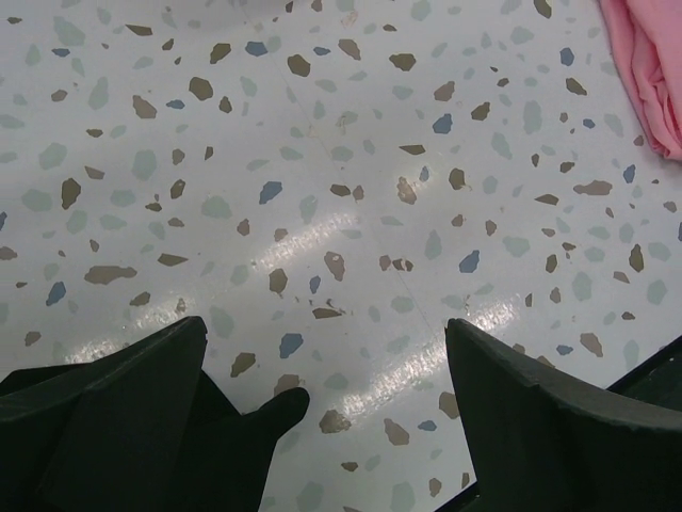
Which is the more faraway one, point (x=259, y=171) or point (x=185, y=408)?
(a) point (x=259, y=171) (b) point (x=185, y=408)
a
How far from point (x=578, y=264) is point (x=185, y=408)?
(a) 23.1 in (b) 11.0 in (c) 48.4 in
b
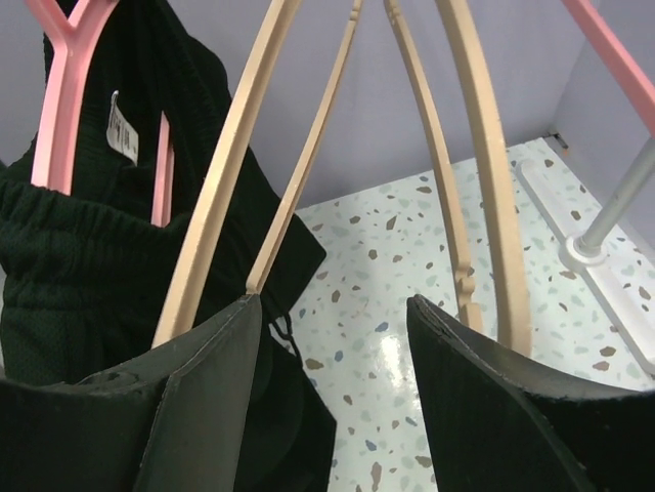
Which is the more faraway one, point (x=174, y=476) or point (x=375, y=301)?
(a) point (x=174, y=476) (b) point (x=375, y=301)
b
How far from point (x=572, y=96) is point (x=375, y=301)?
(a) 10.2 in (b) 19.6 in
b
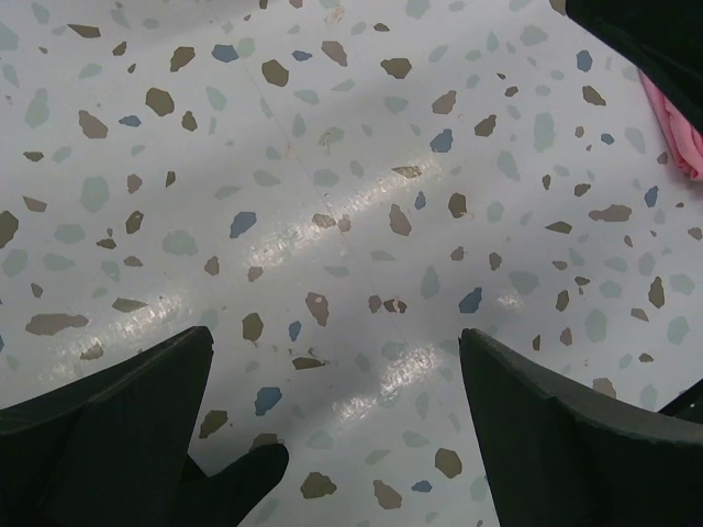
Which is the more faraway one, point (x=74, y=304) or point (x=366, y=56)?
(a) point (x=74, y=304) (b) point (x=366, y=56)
b
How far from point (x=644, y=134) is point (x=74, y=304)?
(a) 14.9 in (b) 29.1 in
a
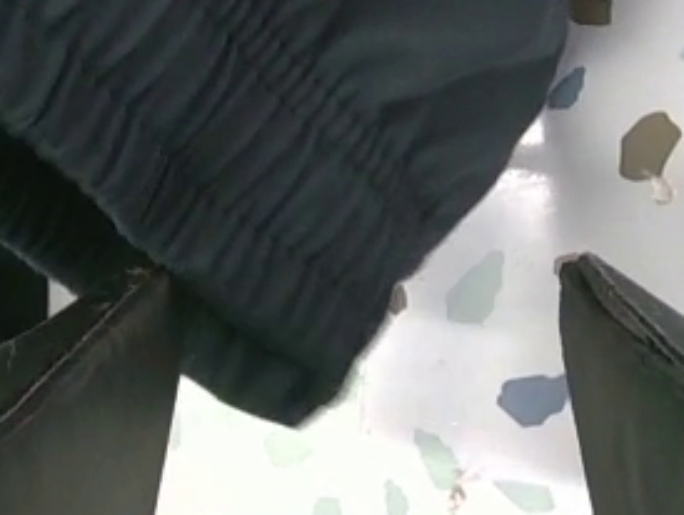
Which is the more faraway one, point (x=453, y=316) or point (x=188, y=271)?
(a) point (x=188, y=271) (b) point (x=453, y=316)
b
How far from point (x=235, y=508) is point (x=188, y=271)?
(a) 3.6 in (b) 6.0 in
b
